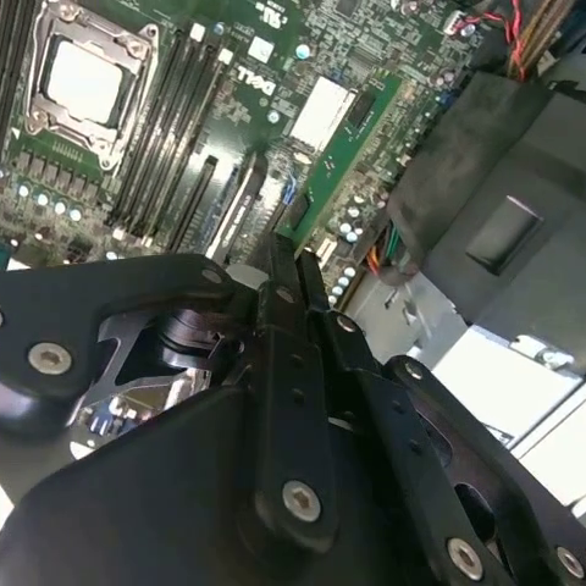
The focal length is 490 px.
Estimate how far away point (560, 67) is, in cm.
24.3
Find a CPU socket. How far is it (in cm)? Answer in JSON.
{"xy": [93, 67], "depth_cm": 31.0}
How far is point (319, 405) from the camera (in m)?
0.085
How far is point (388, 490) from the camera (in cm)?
7.8
